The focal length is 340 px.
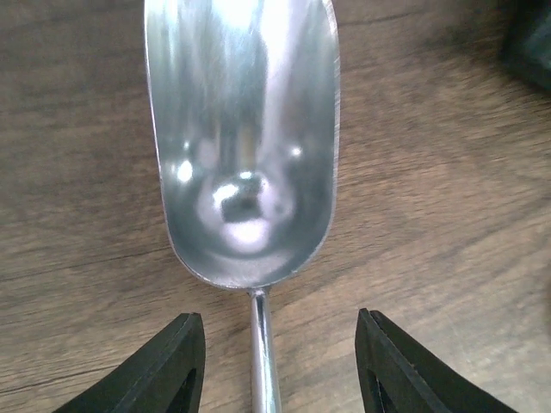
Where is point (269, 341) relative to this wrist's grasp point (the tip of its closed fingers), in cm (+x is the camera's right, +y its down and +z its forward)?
(-0.4, 1.6, 3.3)

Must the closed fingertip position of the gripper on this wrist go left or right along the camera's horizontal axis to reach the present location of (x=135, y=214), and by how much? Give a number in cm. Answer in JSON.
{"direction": "left", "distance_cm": 6.3}

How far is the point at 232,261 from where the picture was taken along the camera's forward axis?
120 mm

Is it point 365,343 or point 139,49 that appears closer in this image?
point 365,343

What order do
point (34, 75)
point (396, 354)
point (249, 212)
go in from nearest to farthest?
point (396, 354) → point (249, 212) → point (34, 75)

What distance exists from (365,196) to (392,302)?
49 mm

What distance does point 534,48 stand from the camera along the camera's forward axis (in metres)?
0.127

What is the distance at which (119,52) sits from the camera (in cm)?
15.0

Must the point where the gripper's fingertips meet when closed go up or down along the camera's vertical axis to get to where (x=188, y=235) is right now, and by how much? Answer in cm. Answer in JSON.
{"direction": "up", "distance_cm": 2.6}

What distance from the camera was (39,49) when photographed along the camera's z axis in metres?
0.148

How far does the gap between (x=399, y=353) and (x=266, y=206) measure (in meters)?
0.072

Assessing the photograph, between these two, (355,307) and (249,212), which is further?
(355,307)

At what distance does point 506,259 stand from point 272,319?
0.113 m

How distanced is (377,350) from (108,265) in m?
0.116

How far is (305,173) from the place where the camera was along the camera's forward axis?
0.401ft

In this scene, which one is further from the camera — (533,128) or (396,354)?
(533,128)

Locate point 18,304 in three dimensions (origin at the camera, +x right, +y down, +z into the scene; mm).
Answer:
(-108, 39, 138)

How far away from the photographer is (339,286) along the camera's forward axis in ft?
0.491

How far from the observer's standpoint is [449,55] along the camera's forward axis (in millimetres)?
163

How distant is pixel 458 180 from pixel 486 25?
0.080 m

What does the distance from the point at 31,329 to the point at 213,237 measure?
0.090m

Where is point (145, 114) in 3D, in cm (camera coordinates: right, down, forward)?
(-5.9, -4.2, 14.9)

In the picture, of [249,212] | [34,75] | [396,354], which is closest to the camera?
[396,354]

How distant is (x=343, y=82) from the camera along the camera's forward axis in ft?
0.516

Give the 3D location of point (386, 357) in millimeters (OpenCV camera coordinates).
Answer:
(23, 32, 73)

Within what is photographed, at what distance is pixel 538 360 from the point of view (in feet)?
0.505

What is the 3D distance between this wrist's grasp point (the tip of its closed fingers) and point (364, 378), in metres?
0.025
